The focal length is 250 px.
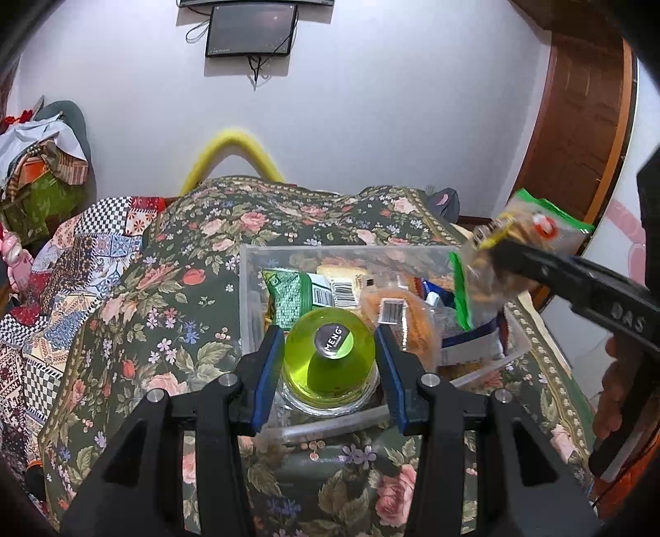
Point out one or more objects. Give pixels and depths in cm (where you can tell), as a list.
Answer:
- bed (136, 330): 20.1 cm
- packets (297, 298): 16.7 cm
- clear bin (346, 250)
- green jelly cup (330, 364): 10.1 cm

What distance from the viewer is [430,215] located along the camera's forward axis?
54.0 cm

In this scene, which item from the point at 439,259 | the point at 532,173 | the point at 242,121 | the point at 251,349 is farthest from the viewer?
the point at 532,173

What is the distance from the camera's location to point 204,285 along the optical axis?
0.880 feet

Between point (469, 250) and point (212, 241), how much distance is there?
12.84 inches

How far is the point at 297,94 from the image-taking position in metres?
1.04

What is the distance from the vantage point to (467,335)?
18.3 centimetres

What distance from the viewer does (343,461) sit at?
15.4 cm

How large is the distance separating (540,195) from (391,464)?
2134mm

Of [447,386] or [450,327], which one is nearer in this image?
[447,386]

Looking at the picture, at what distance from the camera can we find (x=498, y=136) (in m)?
1.42

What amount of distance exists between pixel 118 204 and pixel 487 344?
3.054 ft

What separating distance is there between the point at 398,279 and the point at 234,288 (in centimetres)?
17.7

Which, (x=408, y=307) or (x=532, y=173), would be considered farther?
(x=532, y=173)

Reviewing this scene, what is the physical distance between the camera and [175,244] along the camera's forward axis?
349 millimetres

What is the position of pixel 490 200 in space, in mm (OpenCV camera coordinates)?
(1382, -582, 1837)

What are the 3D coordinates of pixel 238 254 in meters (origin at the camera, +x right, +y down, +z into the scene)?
(-0.120, -0.017, 0.313)

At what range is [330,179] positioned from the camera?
141.6 cm
